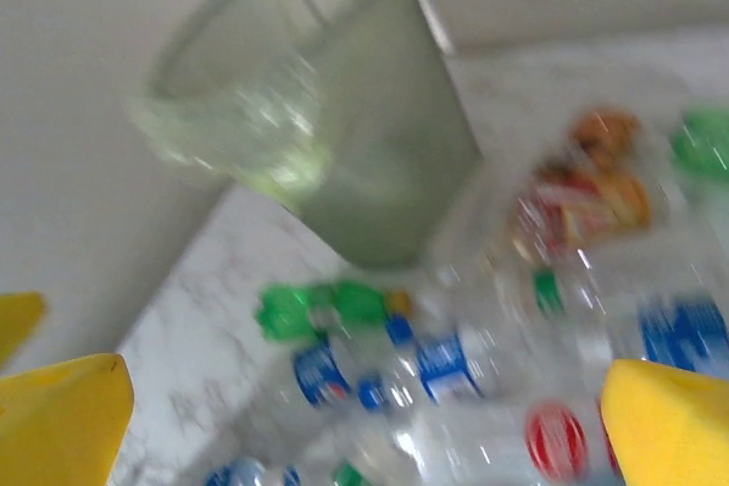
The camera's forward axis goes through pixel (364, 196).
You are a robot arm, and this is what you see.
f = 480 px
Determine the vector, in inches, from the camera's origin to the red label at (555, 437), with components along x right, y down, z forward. (5.0, 6.2, 12.3)
